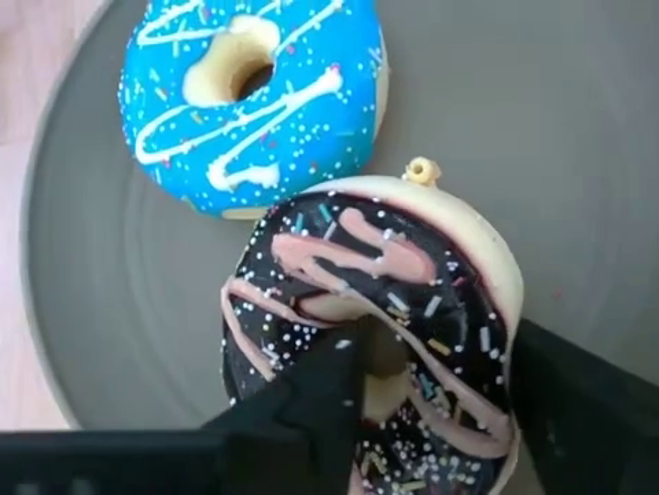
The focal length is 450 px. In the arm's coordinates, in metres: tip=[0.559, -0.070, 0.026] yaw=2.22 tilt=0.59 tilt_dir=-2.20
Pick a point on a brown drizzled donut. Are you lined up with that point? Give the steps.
Brown drizzled donut: at (357, 275)
Spot straight below the gripper: (430, 329)
Error right in the image ≈ -0.012 m
Error up in the image ≈ 0.009 m
Image right, in the arm's axes = (cos(yaw), sin(yaw)) = (cos(2.22), sin(2.22)) = (-0.605, 0.797)
Image up, in the arm's axes = (-sin(yaw), cos(yaw)) = (-0.797, -0.605)
Move = error right × image right + error up × image up = -0.012 × (-0.605, 0.797) + 0.009 × (-0.797, -0.605) = (0.000, -0.015) m
Goal = tip + move = (0.559, -0.070) + (0.000, -0.015) = (0.559, -0.085) m
Distance to move = √(0.000² + (-0.015)²) = 0.015 m
Lined up (within 0.02 m)? 0.015 < 0.02, so yes
